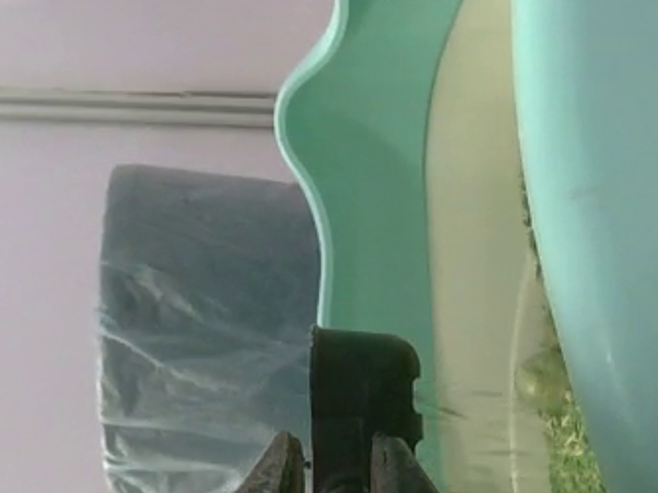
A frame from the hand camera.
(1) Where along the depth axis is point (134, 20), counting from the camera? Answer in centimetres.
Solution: 84.1 cm
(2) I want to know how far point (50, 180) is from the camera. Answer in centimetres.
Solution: 93.1 cm
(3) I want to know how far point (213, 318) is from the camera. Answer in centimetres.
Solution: 43.2 cm
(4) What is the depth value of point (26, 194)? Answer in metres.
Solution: 0.922 m
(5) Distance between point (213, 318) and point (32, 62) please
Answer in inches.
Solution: 23.2 in
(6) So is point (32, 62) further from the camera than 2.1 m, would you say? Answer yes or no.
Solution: no
